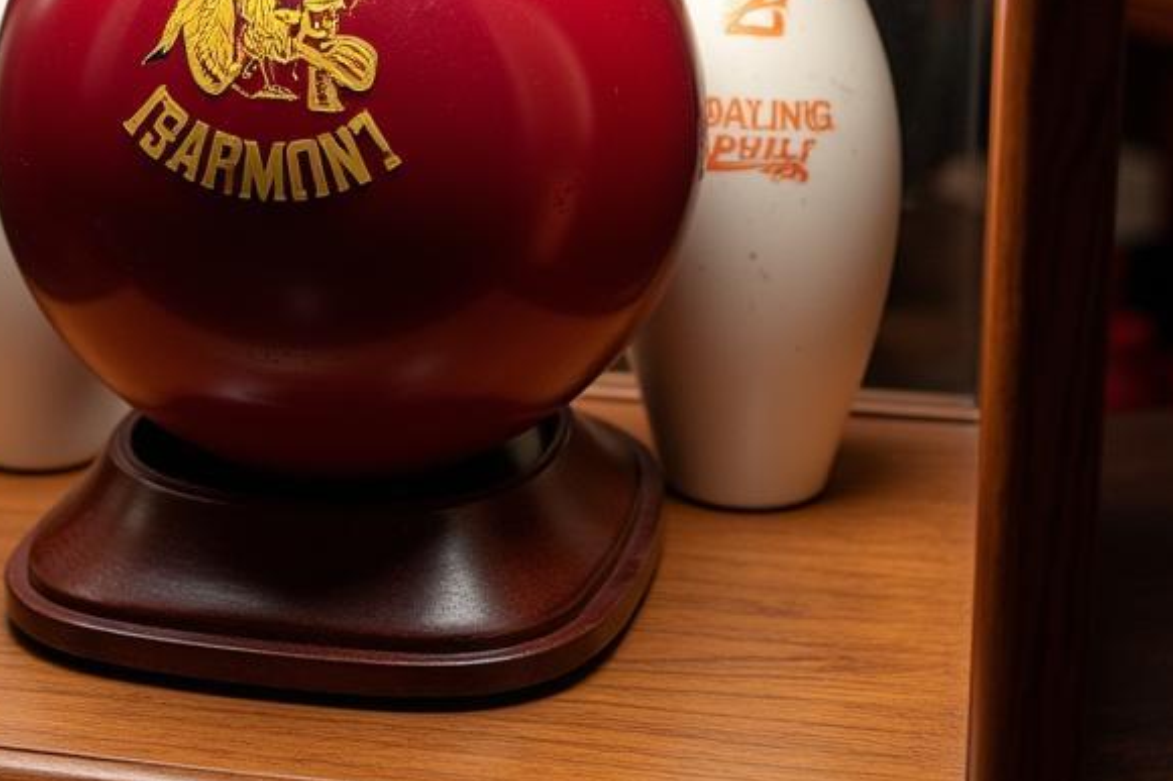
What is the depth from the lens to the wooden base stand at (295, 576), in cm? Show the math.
Edge pixels: (7, 568), (657, 555)
True span parallel to the image plane ≈ 18.0 cm
Span in the image = √((657 - 7)² + (568 - 555)²) = 650 px
Focal length ≈ 2540 px
Distance = focal length × true span / span in the image = 2540 × 18.0 / 650 = 70.3 cm
